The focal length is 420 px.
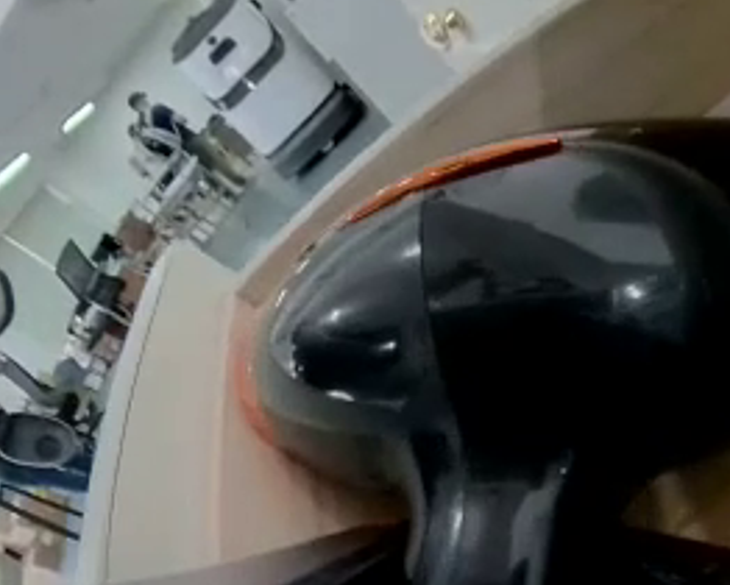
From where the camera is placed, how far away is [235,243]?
3123mm

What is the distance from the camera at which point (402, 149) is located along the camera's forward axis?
0.448ft

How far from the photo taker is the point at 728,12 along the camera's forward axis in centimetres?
10.1

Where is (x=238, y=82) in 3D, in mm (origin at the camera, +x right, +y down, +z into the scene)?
(-751, -1157, 2346)

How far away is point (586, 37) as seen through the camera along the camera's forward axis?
114 mm

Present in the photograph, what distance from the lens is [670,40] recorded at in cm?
11.2

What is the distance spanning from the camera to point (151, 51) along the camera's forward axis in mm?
3910

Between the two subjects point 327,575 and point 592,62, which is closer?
point 327,575

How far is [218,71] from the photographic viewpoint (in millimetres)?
2291

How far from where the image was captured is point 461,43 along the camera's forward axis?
31.0 cm

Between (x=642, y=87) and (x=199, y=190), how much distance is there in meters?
3.987

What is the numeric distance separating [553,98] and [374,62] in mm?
1084

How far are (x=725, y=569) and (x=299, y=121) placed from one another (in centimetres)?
271.5

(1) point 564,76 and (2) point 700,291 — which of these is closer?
(2) point 700,291

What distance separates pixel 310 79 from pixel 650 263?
8.868ft

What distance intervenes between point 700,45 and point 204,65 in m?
2.646

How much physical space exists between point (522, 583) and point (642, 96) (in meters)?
0.160

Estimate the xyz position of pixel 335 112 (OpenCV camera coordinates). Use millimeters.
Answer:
(-204, -1036, 2454)

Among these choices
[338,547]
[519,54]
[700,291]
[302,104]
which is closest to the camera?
[700,291]

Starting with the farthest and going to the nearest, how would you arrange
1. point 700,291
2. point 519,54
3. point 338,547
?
point 519,54, point 338,547, point 700,291

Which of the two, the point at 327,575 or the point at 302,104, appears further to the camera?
the point at 302,104

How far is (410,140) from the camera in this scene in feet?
0.444

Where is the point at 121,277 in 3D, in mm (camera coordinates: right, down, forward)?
(-2204, -154, 3842)
